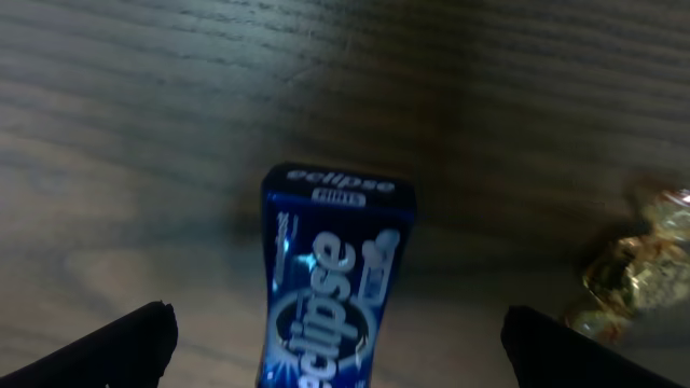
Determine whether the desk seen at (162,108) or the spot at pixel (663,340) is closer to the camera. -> The desk seen at (162,108).
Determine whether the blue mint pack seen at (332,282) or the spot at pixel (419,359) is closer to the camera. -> The blue mint pack seen at (332,282).
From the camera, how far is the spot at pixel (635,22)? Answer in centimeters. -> Roughly 8.5 cm.
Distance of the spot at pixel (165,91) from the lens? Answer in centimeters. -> Roughly 9.8 cm.
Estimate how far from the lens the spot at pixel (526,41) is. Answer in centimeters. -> Roughly 8.8 cm.
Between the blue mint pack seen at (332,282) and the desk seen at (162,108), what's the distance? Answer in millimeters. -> Roughly 69 mm.
